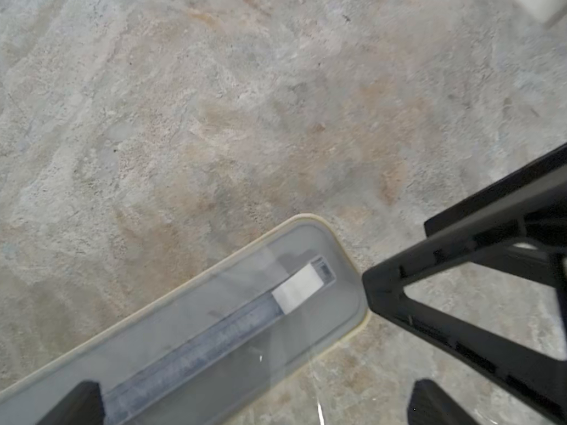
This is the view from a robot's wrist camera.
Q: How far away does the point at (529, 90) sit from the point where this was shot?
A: 301 mm
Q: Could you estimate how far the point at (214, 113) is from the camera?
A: 248 mm
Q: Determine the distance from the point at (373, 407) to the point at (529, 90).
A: 257 mm
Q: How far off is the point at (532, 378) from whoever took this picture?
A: 113 mm
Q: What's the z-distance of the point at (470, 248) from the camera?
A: 118 mm
